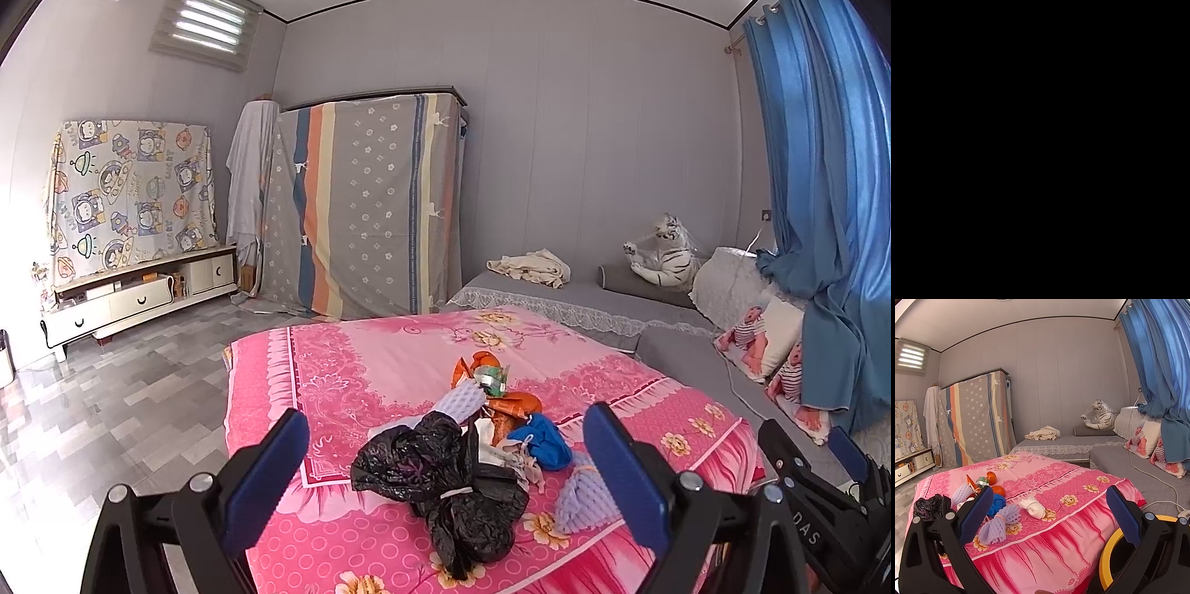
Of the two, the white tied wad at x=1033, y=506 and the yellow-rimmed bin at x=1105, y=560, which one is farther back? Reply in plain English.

Looks like the white tied wad.

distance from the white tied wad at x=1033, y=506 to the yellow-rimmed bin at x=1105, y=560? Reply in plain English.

About 8 inches.

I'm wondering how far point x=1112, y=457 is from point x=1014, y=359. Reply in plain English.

~97 inches

